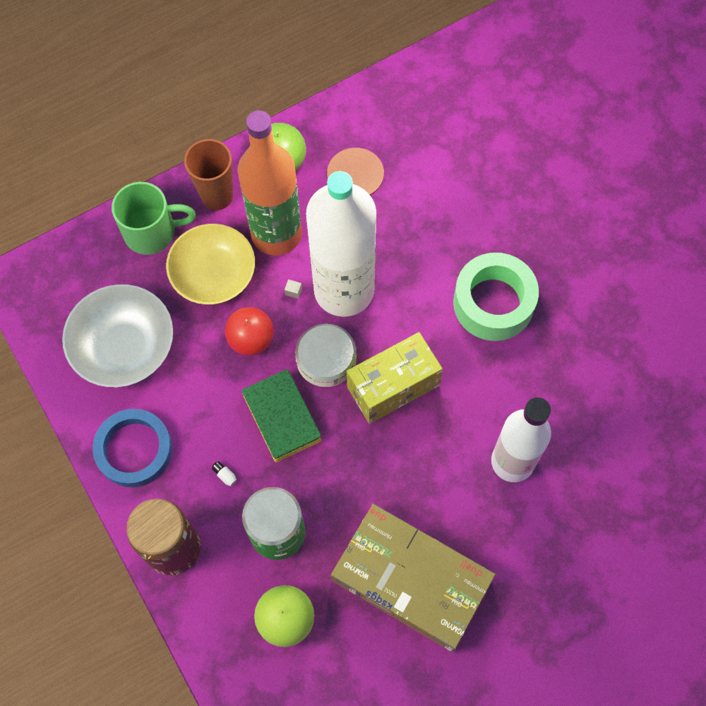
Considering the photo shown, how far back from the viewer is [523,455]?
138.3 centimetres

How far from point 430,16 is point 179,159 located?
0.66 metres

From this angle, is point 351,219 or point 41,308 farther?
point 41,308

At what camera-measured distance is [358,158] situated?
66.25 inches

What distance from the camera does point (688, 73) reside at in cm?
173.6

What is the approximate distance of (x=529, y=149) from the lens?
1690 mm

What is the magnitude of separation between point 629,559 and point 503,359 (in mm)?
322

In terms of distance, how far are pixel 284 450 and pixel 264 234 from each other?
1.014 feet

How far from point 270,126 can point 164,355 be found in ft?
1.21

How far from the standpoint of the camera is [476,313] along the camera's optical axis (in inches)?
60.77

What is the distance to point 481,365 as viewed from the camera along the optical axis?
1568 millimetres

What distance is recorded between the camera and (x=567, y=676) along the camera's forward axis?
1418 millimetres

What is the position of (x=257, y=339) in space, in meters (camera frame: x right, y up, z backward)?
(-0.132, 0.018, -1.528)

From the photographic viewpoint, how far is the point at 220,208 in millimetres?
1654

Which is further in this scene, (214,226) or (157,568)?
(214,226)

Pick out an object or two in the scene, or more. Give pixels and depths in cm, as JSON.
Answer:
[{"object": "bottle", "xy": [342, 246], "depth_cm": 138.1}, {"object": "plug", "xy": [224, 474], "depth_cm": 149.7}]

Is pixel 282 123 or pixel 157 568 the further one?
pixel 282 123

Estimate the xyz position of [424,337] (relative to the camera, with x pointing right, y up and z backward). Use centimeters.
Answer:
(10.2, 2.2, -158.3)
